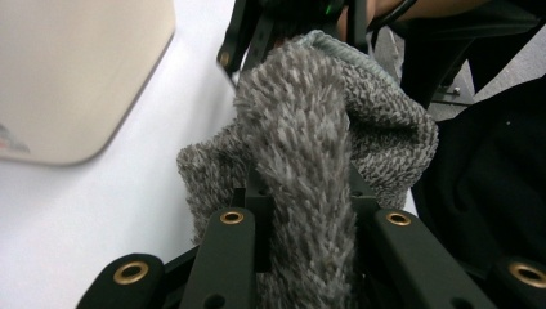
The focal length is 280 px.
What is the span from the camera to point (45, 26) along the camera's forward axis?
0.542 ft

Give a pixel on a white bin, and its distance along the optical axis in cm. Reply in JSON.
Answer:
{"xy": [70, 76], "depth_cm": 19.3}

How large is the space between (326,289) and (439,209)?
297mm

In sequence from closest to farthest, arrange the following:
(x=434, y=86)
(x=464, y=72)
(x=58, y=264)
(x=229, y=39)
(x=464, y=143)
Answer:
(x=229, y=39) < (x=58, y=264) < (x=464, y=143) < (x=434, y=86) < (x=464, y=72)

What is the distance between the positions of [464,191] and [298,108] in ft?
1.03

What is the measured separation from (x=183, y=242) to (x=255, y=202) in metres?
0.15

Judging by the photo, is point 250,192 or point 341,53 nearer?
point 250,192

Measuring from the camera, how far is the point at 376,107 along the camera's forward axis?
101 millimetres

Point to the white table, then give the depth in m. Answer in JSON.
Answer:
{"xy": [84, 213], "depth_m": 0.218}

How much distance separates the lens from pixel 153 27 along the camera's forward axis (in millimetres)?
301

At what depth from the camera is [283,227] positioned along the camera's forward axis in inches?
3.01

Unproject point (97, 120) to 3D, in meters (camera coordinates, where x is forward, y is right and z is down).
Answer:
(0.233, -0.148, -0.029)

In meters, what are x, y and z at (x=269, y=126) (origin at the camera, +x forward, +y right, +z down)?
(0.081, -0.001, -0.008)

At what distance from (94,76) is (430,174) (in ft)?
1.21

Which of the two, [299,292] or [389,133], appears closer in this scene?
[299,292]

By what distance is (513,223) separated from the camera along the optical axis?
0.886ft

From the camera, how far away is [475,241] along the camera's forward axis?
275 mm

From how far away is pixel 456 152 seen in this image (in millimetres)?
355

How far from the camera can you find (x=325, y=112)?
0.263 feet
